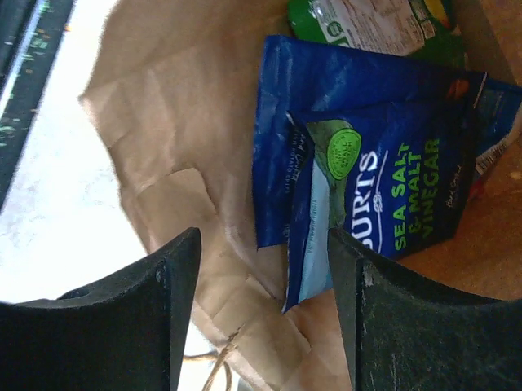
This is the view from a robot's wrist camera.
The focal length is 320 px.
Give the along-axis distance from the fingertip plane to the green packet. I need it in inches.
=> 6.7 in
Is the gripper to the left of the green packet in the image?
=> Yes
